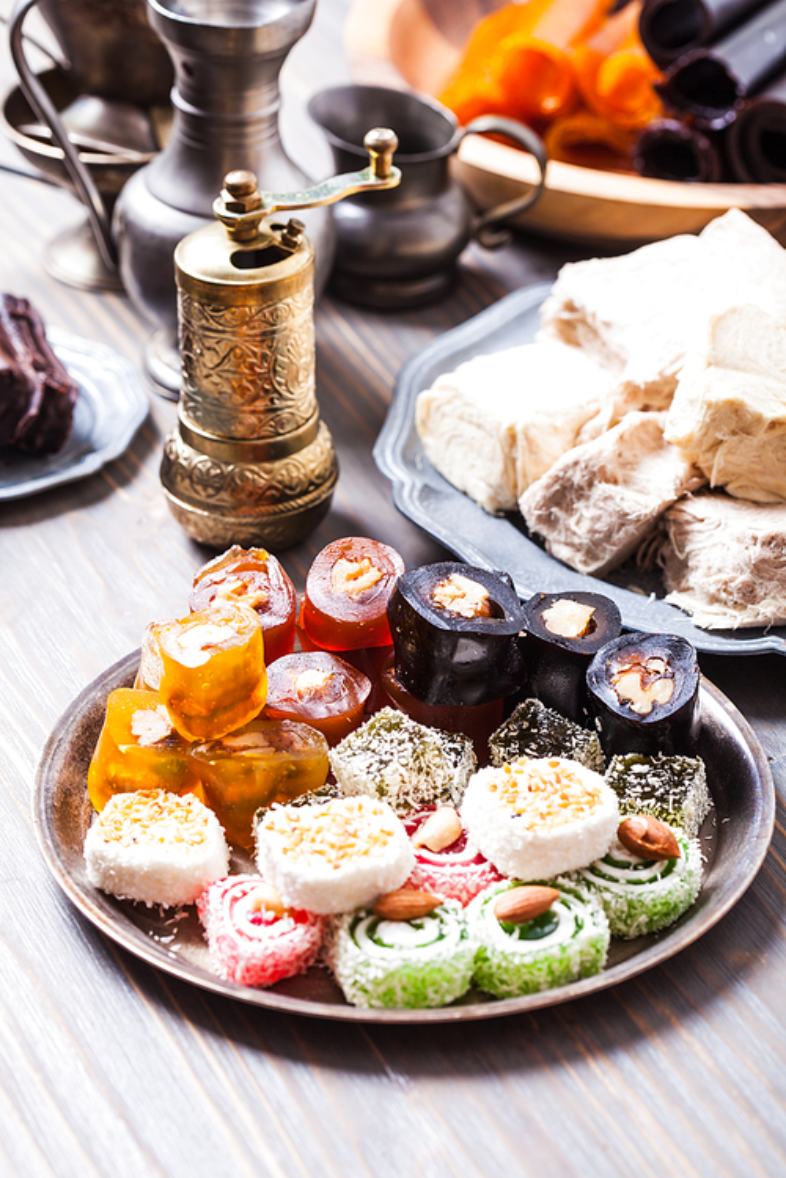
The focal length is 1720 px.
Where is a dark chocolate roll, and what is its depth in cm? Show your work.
Location: (456, 633)
Endpoints: (426, 564), (488, 702)
Size in pixels = sqrt((488 - 426)**2 + (702 - 564)**2) = 151 px
Real size ~ 4.3 cm
Distance = focal length * real size / size in pixels = 1720 * 4.3 / 151 = 49.0 cm
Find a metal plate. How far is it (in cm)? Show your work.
Location: (318, 985)
Endpoints: (54, 872), (758, 866)
Size in pixels = sqrt((758 - 54)**2 + (872 - 866)**2) = 704 px
Real size ~ 19.4 cm
Distance = focal length * real size / size in pixels = 1720 * 19.4 / 704 = 47.4 cm
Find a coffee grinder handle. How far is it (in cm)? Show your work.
Location: (315, 195)
Endpoints: (219, 219), (392, 159)
Size in pixels = sqrt((392 - 219)**2 + (219 - 159)**2) = 183 px
Real size ~ 5.8 cm
Distance = focal length * real size / size in pixels = 1720 * 5.8 / 183 = 54.5 cm
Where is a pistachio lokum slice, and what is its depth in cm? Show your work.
Location: (403, 762)
Endpoints: (330, 754), (473, 770)
Size in pixels = sqrt((473 - 330)**2 + (770 - 754)**2) = 144 px
Real size ~ 4.0 cm
Distance = focal length * real size / size in pixels = 1720 * 4.0 / 144 = 47.8 cm
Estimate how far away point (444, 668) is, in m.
0.487
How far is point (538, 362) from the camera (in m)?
0.629
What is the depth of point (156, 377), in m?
0.702
